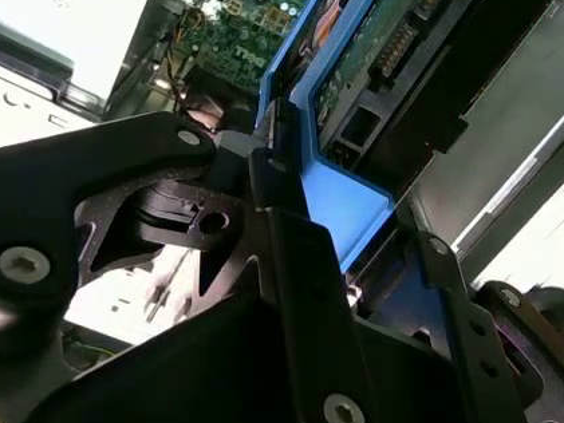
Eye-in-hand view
Pixel (x=243, y=218) appears at a camera distance of 113 mm.
Pixel (x=131, y=131) appears at a camera distance of 102 mm.
Pixel (x=90, y=394) appears at a camera distance of 63 mm.
Pixel (x=59, y=301) appears at a camera distance of 68 mm.
Pixel (x=208, y=379) appears at a camera distance of 71 mm.
